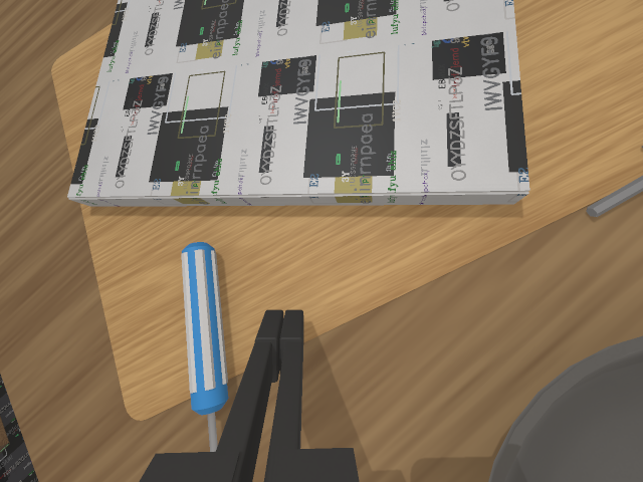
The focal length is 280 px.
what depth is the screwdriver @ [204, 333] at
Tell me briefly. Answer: Its depth is about 12 cm.
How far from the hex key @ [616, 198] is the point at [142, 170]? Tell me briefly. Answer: It comes to 22 cm.
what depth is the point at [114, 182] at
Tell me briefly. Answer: The camera is 16 cm from the point at [114, 182].
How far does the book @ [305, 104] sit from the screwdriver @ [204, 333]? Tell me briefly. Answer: approx 12 cm
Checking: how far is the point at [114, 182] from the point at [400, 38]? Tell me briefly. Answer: 17 cm or so.
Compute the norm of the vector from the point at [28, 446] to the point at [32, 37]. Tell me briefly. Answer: Straight line: 29 cm.
